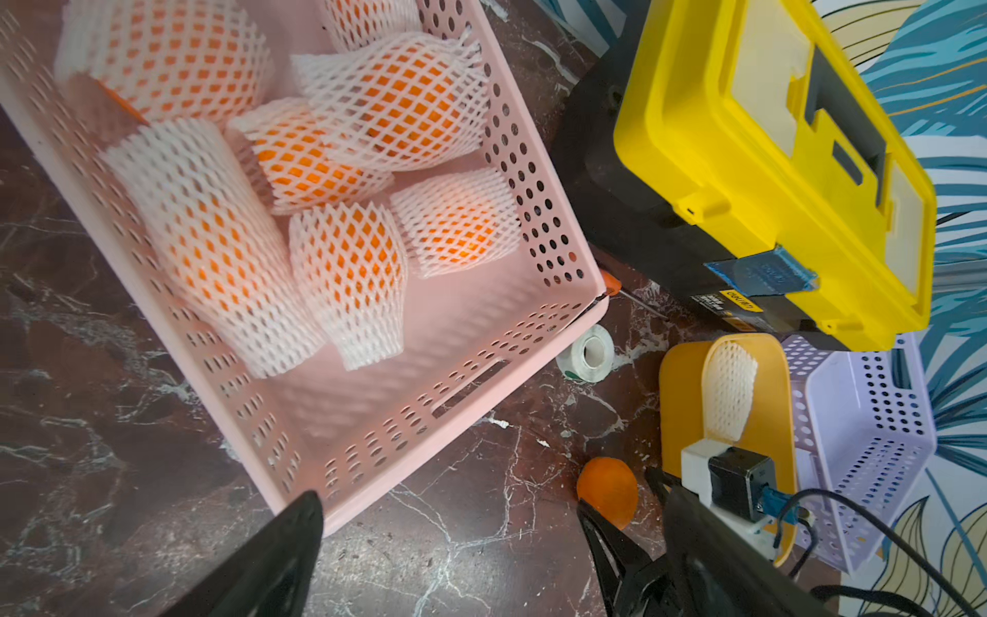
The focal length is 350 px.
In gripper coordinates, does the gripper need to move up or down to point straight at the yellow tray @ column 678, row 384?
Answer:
down
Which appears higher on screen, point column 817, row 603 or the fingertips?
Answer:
the fingertips
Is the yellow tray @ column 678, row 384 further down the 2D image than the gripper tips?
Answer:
no
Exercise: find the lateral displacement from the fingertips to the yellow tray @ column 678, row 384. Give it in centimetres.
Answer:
right 20.5 centimetres
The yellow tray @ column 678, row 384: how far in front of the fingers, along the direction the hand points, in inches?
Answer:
approximately 9.5 inches
